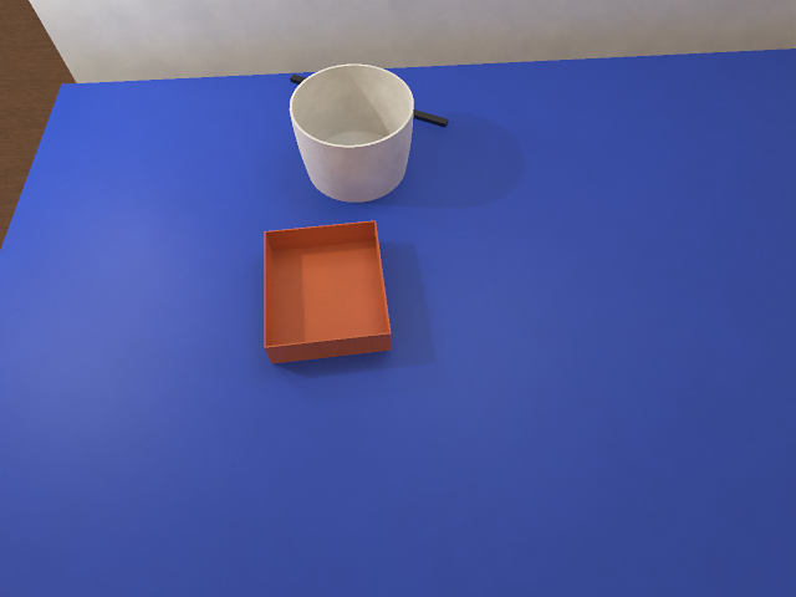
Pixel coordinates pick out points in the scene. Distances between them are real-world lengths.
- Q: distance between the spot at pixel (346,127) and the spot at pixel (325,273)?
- 26.1 cm.
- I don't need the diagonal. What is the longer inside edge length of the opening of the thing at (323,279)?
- 16.1 cm.
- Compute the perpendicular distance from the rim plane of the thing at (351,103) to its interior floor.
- 10.8 cm.
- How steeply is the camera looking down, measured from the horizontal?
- 58 deg.
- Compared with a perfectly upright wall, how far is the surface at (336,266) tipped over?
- 90 deg.
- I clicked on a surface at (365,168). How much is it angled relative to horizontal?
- 87 deg.
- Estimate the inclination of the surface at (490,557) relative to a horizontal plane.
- 0 deg.
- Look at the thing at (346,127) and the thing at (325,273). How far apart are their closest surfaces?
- 6.4 cm.
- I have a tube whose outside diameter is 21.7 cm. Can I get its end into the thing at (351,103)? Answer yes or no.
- No.
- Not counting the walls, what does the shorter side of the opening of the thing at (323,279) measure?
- 13.8 cm.
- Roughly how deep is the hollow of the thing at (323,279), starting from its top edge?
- 4.0 cm.
